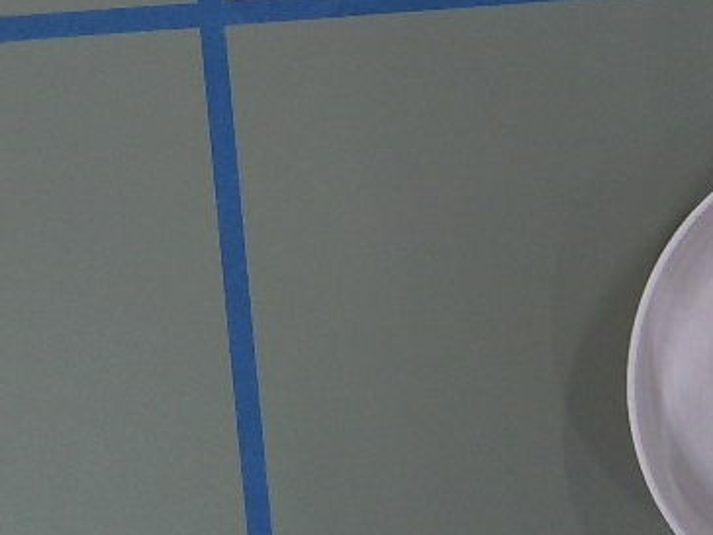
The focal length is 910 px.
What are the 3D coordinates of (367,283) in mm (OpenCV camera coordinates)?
(5, 6, 378)

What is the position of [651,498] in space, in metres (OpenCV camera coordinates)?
(0.125, 0.098, 0.388)

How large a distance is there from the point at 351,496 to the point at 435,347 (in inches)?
2.79

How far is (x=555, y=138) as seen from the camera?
1.224 ft

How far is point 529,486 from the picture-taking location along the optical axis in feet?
1.27

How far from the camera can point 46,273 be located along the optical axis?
0.38 meters

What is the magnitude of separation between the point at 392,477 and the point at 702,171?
0.18 meters

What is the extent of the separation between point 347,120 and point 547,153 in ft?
0.28

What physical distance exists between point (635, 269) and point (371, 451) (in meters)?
0.13

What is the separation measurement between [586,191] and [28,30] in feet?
0.78

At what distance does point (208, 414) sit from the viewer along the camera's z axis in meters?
0.38

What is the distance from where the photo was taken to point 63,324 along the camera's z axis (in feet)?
1.24

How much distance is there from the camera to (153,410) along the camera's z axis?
38.2 centimetres

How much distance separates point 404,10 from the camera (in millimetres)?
368

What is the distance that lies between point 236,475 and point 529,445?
0.402ft

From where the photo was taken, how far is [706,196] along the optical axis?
0.38 meters

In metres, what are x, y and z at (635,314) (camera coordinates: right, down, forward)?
(0.118, 0.020, 0.380)

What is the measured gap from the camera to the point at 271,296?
378 millimetres
